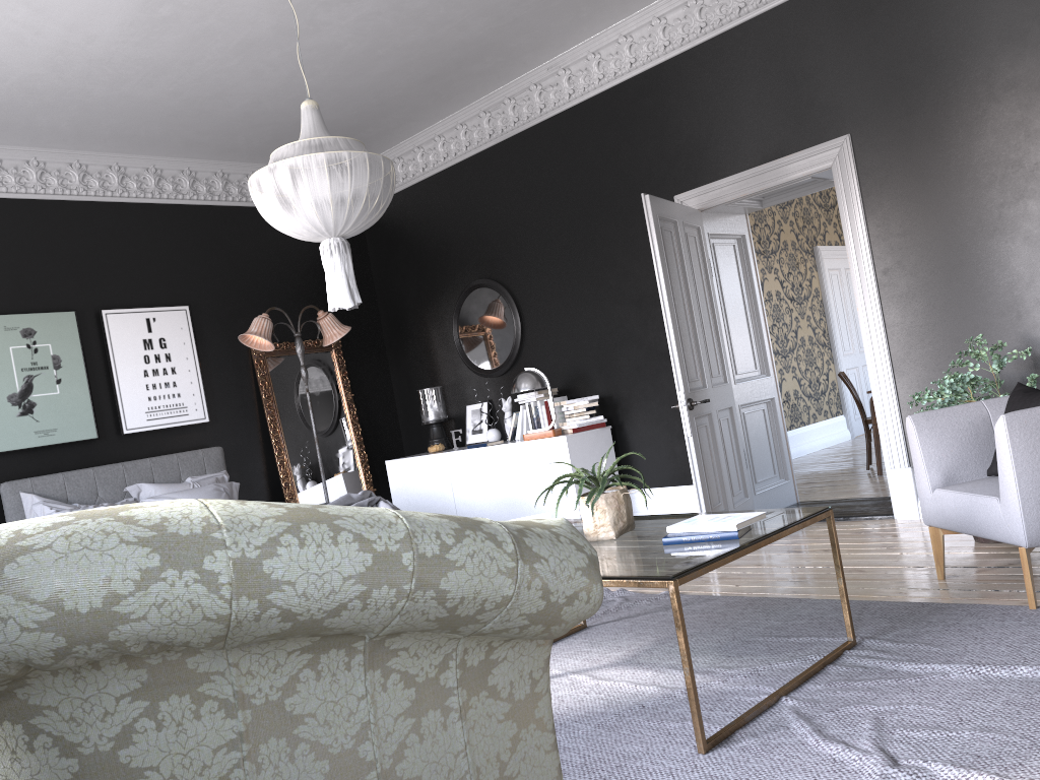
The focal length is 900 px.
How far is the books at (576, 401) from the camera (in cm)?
742.8
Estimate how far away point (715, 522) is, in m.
3.386
